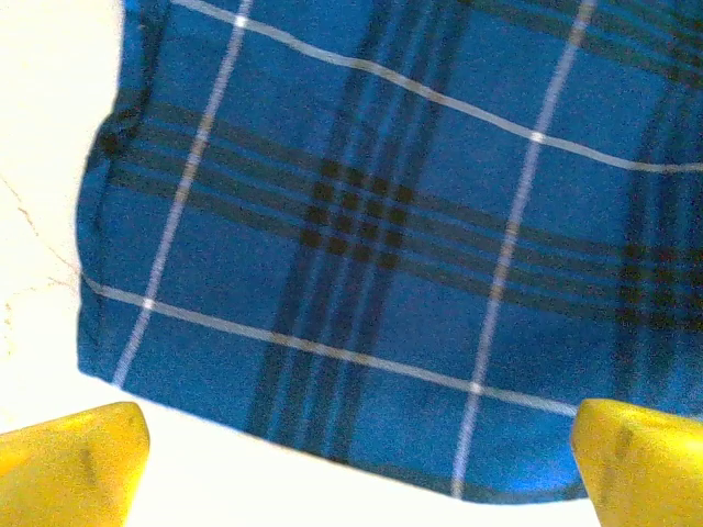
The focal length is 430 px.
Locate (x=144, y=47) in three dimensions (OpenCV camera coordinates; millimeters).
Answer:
(-75, -78, 155)

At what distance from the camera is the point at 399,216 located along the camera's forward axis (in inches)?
6.74

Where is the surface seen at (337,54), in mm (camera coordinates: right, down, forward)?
(-6, -81, 166)

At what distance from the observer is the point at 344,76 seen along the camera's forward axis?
0.167 metres

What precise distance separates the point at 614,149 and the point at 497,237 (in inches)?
2.55

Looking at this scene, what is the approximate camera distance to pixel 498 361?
175mm

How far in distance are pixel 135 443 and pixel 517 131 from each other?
6.67 inches

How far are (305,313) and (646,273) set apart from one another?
14.5 cm

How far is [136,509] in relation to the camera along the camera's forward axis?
0.160m

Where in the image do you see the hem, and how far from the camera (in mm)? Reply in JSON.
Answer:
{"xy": [343, 458], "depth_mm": 170}

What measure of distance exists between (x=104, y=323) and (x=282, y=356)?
0.212 ft

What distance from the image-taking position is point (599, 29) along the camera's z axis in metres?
0.180

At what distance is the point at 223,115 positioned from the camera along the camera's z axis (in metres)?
0.160

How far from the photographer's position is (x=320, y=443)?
6.61 inches

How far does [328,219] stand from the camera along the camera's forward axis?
16.7cm
